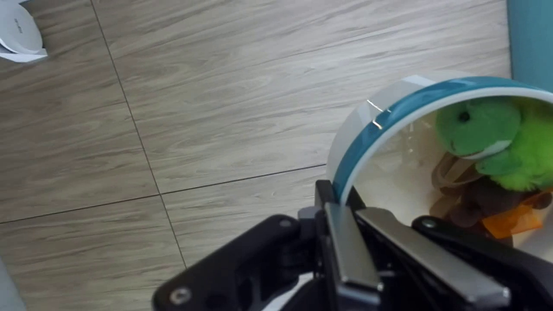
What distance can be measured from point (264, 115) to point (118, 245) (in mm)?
1103

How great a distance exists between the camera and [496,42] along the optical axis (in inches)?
47.88

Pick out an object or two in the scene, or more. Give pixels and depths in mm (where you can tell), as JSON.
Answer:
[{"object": "white bowl", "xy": [373, 132], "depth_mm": 128}, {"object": "green plush toy", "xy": [484, 129]}]

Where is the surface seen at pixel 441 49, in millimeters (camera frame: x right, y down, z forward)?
(645, -425, 1247)

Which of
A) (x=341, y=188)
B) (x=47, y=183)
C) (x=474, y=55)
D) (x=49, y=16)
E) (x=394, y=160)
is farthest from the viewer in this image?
(x=47, y=183)

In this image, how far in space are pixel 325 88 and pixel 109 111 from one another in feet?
3.418

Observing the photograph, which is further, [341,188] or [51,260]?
[51,260]

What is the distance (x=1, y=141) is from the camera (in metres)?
1.676

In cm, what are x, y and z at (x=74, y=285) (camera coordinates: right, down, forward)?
(-119.1, 75.3, 186.0)

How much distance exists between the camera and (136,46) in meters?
1.433

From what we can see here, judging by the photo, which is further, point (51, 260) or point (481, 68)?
point (51, 260)

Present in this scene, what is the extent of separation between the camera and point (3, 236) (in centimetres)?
184.3

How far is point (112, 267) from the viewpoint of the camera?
1.784 m

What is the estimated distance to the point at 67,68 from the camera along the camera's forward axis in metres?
1.513

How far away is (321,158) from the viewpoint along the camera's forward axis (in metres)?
1.428

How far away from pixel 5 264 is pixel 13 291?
17.7cm

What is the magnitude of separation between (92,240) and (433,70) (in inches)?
74.83

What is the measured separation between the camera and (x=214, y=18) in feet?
4.422
